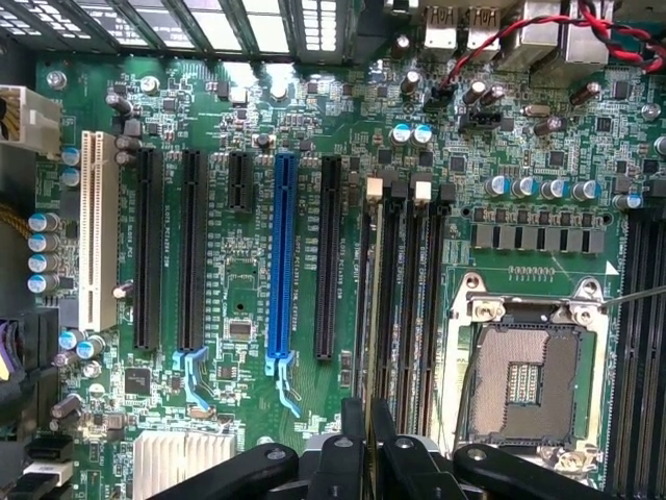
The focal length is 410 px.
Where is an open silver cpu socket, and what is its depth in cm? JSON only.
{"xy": [520, 385], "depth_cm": 19.3}
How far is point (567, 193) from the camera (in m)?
0.19
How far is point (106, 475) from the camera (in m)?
0.20
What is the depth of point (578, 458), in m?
0.19
